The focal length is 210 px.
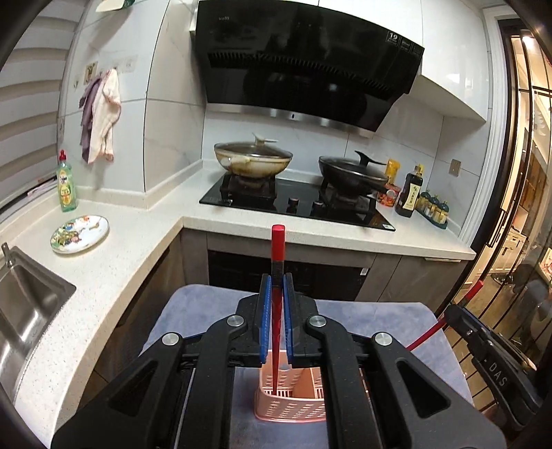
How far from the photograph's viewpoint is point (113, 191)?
0.571 metres

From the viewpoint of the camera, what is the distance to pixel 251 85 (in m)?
0.826

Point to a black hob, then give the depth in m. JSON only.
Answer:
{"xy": [297, 204], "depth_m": 0.764}

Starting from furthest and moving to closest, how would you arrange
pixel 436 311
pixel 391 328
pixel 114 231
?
pixel 436 311 > pixel 114 231 > pixel 391 328

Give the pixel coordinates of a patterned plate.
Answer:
(80, 234)

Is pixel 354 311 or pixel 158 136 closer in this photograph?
pixel 354 311

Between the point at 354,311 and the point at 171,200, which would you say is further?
the point at 171,200

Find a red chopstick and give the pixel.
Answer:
(277, 249)

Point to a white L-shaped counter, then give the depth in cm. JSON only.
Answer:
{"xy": [138, 235], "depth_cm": 47.7}

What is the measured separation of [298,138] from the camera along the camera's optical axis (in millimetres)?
1063

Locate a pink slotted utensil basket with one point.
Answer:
(293, 409)

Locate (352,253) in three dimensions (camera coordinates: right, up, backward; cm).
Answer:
(26.0, -9.9, -68.8)

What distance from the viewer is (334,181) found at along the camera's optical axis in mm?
823

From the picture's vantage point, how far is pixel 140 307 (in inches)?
15.25

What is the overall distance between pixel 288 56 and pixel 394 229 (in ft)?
2.619

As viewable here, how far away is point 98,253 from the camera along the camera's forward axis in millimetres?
374

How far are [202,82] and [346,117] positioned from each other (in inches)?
28.88

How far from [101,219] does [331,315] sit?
679 millimetres

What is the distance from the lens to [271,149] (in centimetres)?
79.3

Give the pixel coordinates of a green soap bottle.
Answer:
[66,183]

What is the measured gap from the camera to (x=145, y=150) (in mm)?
532

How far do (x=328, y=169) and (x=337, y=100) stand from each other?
1.234ft

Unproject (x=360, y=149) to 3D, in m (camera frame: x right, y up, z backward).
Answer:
(0.469, 0.422, -1.078)
